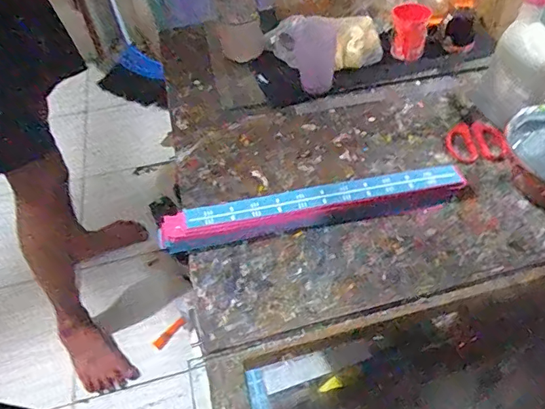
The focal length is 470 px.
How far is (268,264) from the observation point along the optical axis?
2.070ft

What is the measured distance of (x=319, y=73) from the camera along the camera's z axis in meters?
0.922

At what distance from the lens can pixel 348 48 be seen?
90.5 centimetres

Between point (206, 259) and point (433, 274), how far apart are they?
298mm

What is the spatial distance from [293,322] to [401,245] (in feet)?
0.619

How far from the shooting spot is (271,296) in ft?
1.962

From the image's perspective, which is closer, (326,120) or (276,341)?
(276,341)

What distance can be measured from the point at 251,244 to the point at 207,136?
0.830ft

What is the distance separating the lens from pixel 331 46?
90.3 centimetres

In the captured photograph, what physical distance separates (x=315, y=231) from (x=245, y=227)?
0.097m

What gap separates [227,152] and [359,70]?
12.74 inches

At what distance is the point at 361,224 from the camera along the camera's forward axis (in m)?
0.663

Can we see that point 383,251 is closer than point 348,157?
Yes

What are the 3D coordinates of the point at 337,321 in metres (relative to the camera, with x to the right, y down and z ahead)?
(0.080, 0.143, 0.572)

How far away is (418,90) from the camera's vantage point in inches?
34.23

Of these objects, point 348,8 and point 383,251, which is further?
point 348,8

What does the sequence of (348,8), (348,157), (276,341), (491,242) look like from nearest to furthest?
(276,341) → (491,242) → (348,157) → (348,8)

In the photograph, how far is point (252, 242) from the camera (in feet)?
2.131

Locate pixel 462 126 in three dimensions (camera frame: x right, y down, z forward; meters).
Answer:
(0.323, -0.132, 0.783)

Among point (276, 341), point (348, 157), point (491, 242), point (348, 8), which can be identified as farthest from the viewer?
point (348, 8)

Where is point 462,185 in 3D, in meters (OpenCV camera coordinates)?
(0.277, -0.027, 0.672)

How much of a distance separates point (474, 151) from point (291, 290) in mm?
389

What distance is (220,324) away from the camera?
57.0 cm
